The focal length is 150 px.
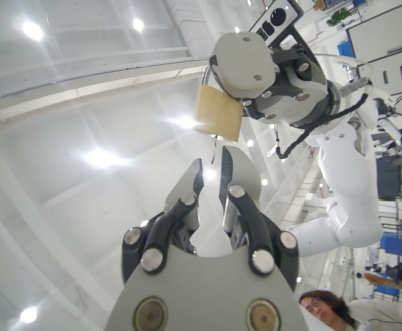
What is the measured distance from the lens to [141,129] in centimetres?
283.5

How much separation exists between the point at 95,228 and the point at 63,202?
23.19 inches

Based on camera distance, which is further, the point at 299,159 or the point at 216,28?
the point at 299,159

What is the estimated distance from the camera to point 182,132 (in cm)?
338.6

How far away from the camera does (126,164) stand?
2574 mm

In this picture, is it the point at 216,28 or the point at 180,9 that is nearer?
the point at 180,9

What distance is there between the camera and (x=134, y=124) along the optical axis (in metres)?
2.766

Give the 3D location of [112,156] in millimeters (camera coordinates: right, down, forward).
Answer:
(-1497, -3, 2491)

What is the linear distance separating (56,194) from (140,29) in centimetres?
331.1

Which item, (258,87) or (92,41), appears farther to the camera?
(92,41)

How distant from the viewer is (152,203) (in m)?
2.782

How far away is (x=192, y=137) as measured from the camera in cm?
350.9

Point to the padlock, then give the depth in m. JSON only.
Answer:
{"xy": [218, 113], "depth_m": 0.137}

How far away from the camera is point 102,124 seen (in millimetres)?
2441

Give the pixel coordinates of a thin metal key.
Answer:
(214, 151)

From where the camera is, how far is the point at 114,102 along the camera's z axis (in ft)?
8.445

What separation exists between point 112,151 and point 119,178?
46.5 cm

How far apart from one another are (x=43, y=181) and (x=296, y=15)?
292.2 centimetres

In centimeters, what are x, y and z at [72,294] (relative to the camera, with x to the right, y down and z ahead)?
(-190.5, 201.9, 190.3)
